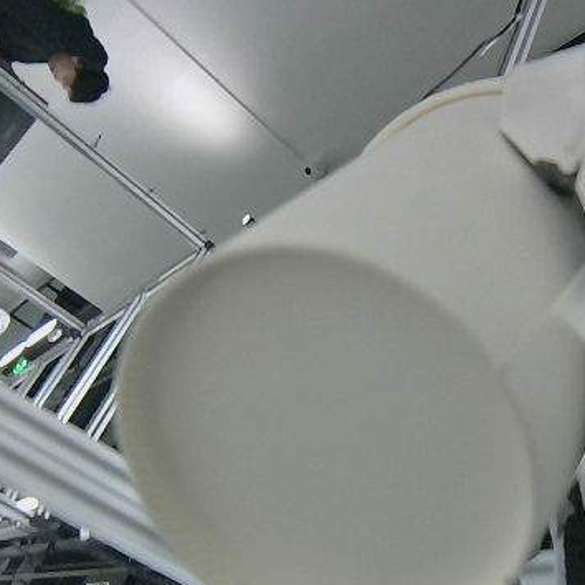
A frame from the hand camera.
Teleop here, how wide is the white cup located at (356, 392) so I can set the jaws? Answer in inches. 2.9 inches
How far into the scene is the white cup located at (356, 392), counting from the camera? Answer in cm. 9.8 centimetres
